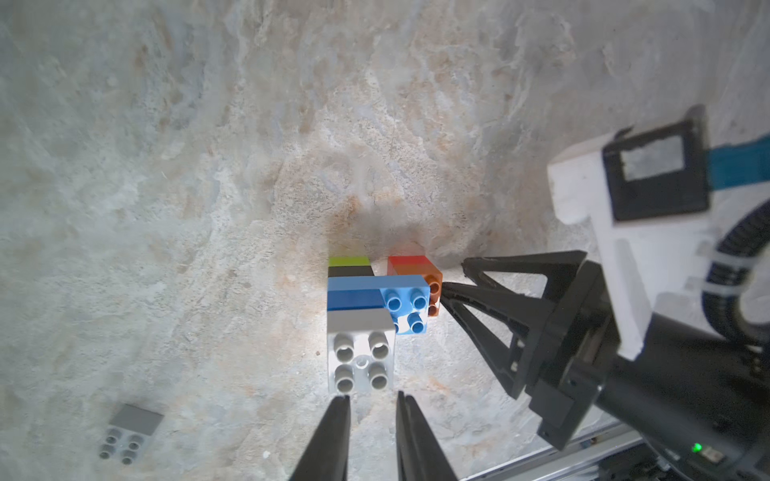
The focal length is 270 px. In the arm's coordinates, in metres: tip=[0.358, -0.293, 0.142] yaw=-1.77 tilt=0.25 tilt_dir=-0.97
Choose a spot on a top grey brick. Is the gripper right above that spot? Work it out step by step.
Top grey brick: at (360, 358)
Spot straight below the gripper: (364, 359)
Offset right in the image ≈ -0.002 m
Offset up in the image ≈ 0.001 m
Image right, in the arm's axes = (cos(yaw), sin(yaw)) = (cos(-1.77), sin(-1.77)) = (-0.198, -0.980)
Image up, in the arm's axes = (-sin(yaw), cos(yaw)) = (0.980, -0.198)
Move = offset right · image right + offset up · image up = -0.002 · (-0.198, -0.980) + 0.001 · (0.980, -0.198) = (0.001, 0.002) m
Goal = tip + move = (0.358, -0.293) + (0.001, 0.002) = (0.359, -0.291) m
Distance to move = √(0.001² + 0.002²) = 0.002 m
Lined up (within 0.02 m)? 0.002 < 0.02, so yes
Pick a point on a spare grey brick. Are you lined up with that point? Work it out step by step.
Spare grey brick: at (131, 429)
Spot straight below the gripper: (364, 359)
Offset right in the image ≈ -0.171 m
Offset up in the image ≈ -0.106 m
Image right, in the arm's axes = (cos(yaw), sin(yaw)) = (cos(-1.77), sin(-1.77)) = (-0.198, -0.980)
Image up, in the arm's axes = (-sin(yaw), cos(yaw)) = (0.980, -0.198)
Move = offset right · image right + offset up · image up = -0.171 · (-0.198, -0.980) + (-0.106) · (0.980, -0.198) = (-0.070, 0.189) m
Goal = tip + move = (0.358, -0.293) + (-0.070, 0.189) = (0.288, -0.104) m
Distance to move = √((-0.070)² + 0.189²) = 0.202 m
Lined up (within 0.02 m)? 0.202 ≥ 0.02, so no
